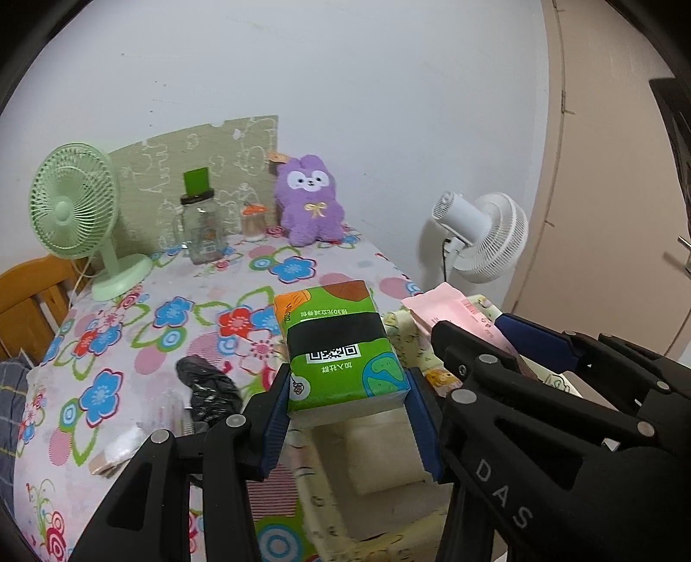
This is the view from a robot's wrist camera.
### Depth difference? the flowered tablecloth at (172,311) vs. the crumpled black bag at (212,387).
Around 5.4 in deeper.

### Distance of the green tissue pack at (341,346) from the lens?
I'd say 4.6 in.

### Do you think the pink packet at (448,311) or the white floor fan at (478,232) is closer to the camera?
That would be the pink packet.

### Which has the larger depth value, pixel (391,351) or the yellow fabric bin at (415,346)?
My answer is the yellow fabric bin at (415,346).

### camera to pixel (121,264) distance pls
17.3 in, roughly.

